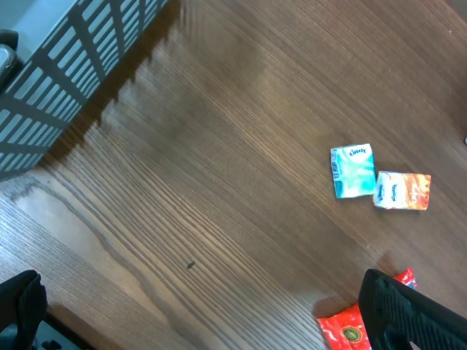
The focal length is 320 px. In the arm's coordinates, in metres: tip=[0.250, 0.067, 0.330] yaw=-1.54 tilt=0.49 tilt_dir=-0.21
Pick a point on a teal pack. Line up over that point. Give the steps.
Teal pack: at (352, 163)
Going straight down, the gripper lands at: (170, 203)
Gap right in the picture ≈ 0.250 m
Gap up in the picture ≈ 0.057 m
Picture right, in the arm's axes = (cos(yaw), sin(yaw)) = (cos(-1.54), sin(-1.54)) = (0.031, -1.000)
Picture up, in the arm's axes = (-sin(yaw), cos(yaw)) = (1.000, 0.031)
Move = gap right × picture right + gap up × picture up = 0.250 × (0.031, -1.000) + 0.057 × (1.000, 0.031) = (0.065, -0.248) m
Goal = tip + move = (0.250, 0.067) + (0.065, -0.248) = (0.315, -0.181) m
Distance to move = √(0.065² + (-0.248)²) = 0.256 m
Lined up before moving (within 0.02 m)? 0.256 ≥ 0.02, so no
